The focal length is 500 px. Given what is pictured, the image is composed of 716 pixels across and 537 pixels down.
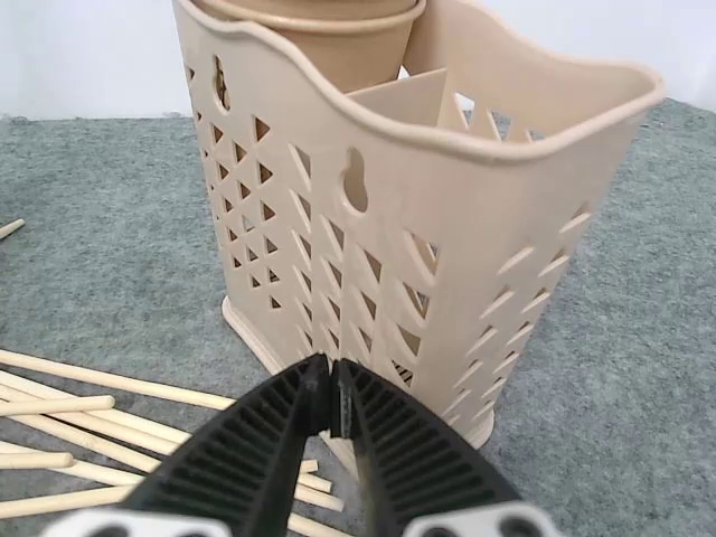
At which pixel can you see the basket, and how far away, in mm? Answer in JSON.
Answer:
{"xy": [369, 224], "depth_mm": 128}

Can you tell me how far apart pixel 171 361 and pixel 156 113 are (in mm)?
256

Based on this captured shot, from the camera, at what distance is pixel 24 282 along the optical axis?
26.7 cm

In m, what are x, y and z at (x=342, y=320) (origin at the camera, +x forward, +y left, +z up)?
(0.163, 0.008, -0.017)

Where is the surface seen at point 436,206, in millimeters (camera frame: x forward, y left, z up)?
(108, -14, 13)

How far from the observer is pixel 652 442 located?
8.91 inches

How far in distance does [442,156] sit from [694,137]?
469mm

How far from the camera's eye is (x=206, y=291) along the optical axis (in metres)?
0.273

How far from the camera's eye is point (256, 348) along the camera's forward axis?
24.2 cm

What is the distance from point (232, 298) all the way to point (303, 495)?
0.100 m

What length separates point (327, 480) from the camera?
201 millimetres

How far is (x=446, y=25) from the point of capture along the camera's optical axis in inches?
6.54

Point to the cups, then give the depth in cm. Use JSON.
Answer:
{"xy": [326, 34], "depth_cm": 14.3}

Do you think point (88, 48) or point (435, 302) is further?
point (88, 48)

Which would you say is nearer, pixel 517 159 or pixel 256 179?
pixel 517 159

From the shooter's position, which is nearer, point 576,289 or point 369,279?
point 369,279

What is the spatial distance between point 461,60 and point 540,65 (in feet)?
0.097

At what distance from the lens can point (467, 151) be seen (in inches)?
3.74

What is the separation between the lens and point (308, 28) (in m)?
0.140
